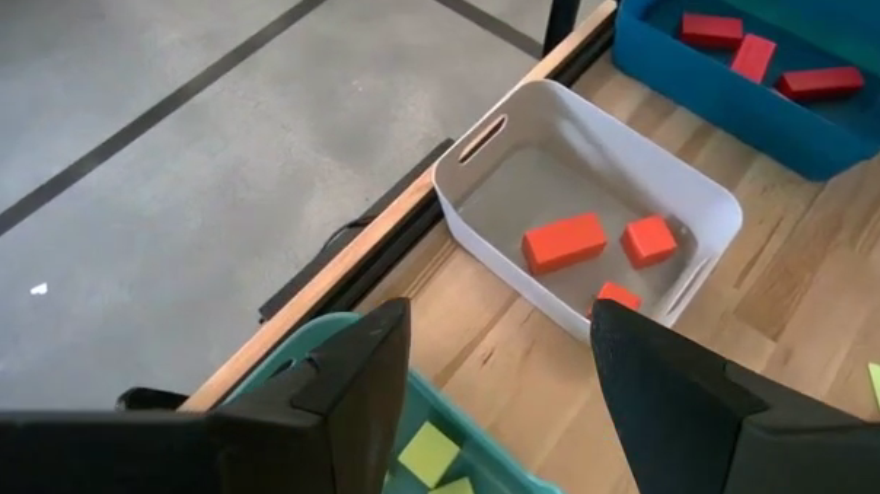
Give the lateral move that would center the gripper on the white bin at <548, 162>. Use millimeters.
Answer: 63 mm to the right or so.
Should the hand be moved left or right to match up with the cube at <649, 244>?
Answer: From what I can see, right.
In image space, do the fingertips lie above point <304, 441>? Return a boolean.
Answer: True.
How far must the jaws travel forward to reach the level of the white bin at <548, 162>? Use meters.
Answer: About 0.333 m, forward only.
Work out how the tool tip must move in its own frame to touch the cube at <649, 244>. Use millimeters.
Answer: It's 131 mm to the right, 72 mm down and 247 mm forward in the gripper's frame.
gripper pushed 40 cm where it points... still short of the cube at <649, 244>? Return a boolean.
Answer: False
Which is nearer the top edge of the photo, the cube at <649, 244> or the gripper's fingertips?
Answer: The cube at <649, 244> is nearer the top of the photo than the gripper's fingertips.
